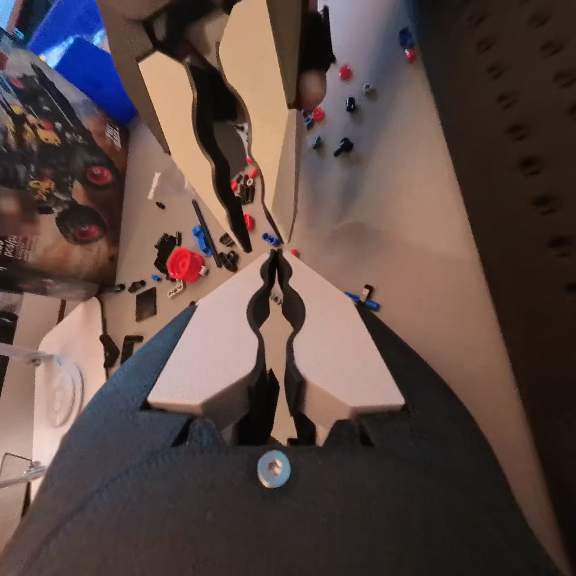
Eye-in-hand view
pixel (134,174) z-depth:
0.369 m
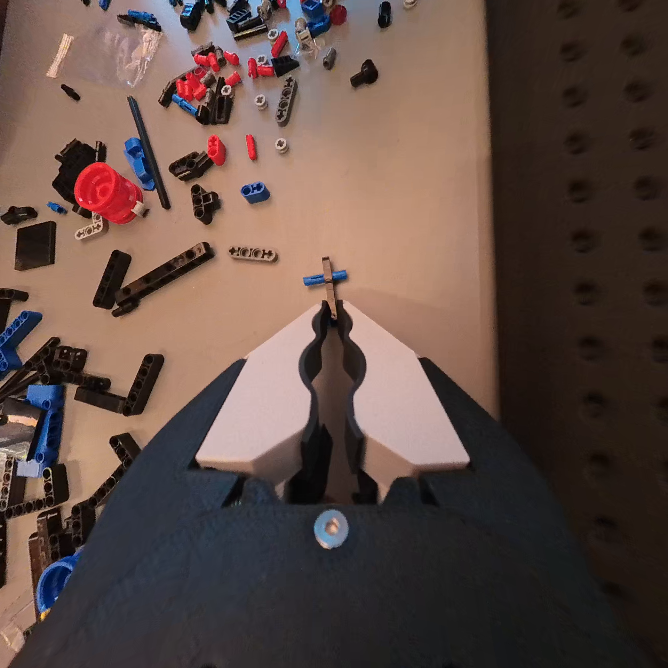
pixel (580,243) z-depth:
0.116 m
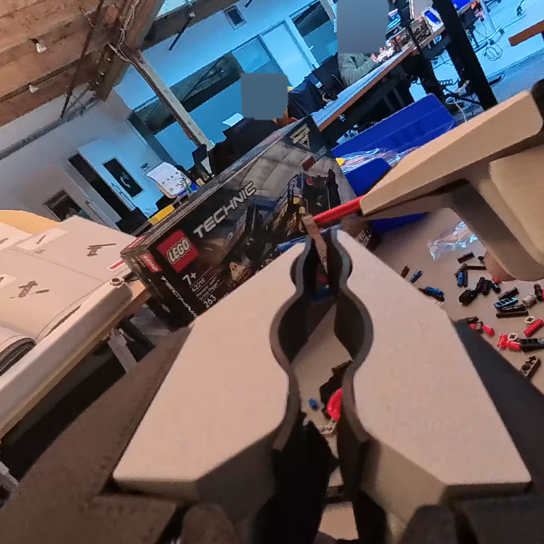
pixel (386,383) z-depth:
0.077 m
